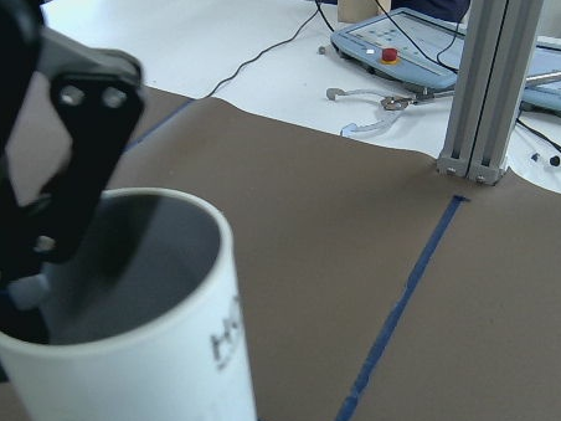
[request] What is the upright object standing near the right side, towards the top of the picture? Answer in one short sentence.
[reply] It is a silver-grey metal post with grooves running along it.
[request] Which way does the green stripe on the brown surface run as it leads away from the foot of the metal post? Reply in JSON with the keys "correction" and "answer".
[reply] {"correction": "The stripe is blue, not green.", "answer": "It runs down and to the left, towards the bottom edge of the picture."}
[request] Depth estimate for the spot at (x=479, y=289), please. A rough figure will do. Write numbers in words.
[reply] five hundred thirty-five millimetres
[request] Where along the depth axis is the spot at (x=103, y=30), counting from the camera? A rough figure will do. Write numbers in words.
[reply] one thousand three hundred five millimetres
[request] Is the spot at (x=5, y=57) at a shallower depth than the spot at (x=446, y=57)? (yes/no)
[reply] yes
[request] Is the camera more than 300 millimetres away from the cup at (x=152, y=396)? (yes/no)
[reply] no
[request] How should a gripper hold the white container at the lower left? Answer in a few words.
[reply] Gently by the rim, keeping it upright.
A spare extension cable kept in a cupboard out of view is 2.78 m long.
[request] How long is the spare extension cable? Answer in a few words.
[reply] 2.78 m
